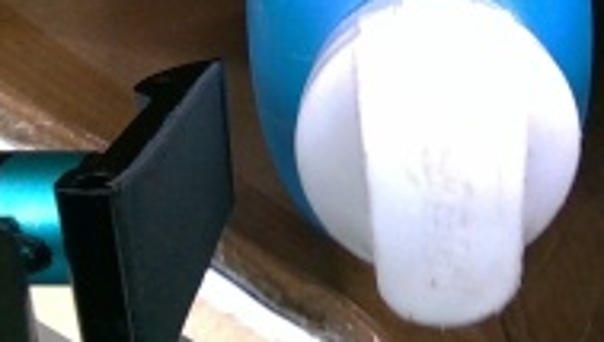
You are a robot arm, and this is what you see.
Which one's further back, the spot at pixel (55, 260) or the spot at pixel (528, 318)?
The spot at pixel (528, 318).

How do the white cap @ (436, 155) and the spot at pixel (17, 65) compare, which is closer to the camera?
The white cap @ (436, 155).

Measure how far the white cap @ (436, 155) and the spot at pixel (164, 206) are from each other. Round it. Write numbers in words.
Four centimetres.

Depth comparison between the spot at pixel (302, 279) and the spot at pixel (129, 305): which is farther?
The spot at pixel (302, 279).

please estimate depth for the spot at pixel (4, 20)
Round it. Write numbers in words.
Thirteen centimetres.

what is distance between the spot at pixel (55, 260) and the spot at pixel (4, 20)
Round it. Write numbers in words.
Seven centimetres.

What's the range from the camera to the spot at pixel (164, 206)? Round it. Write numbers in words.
Eight centimetres.

